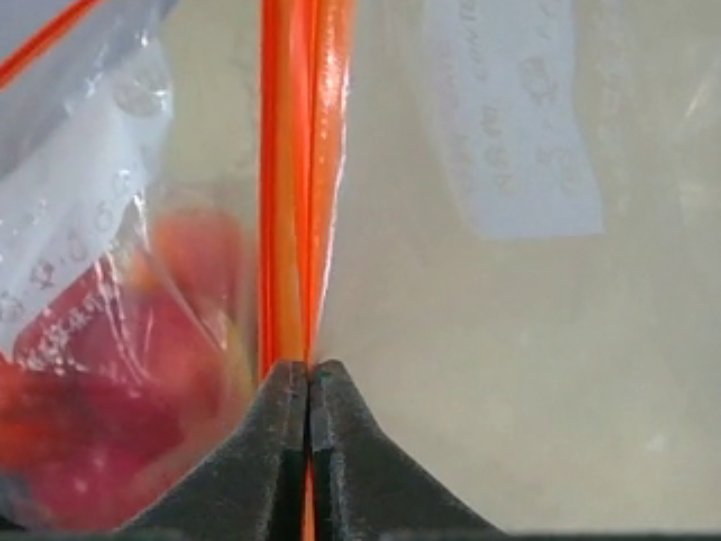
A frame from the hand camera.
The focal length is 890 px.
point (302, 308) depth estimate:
14.3 cm
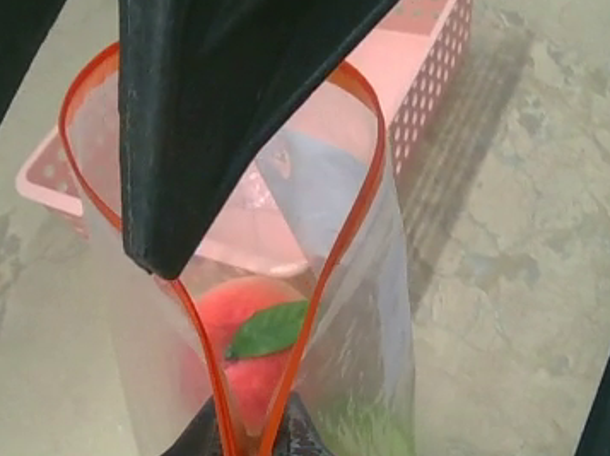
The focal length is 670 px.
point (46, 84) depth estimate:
60.7 cm
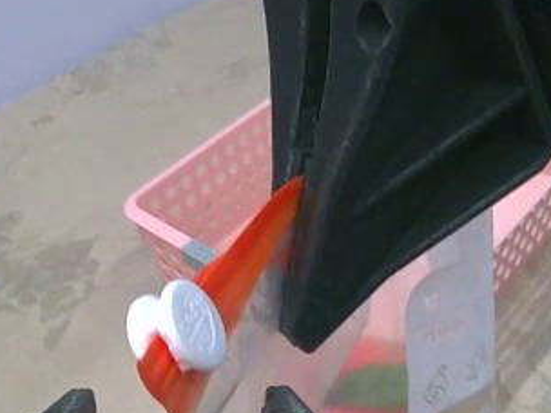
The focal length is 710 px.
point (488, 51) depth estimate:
15.7 cm
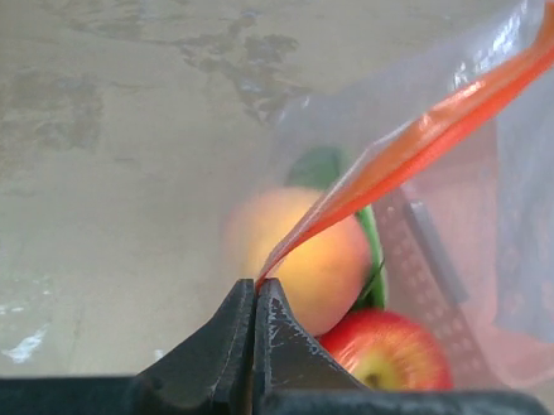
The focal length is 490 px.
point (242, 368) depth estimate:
8.5 cm
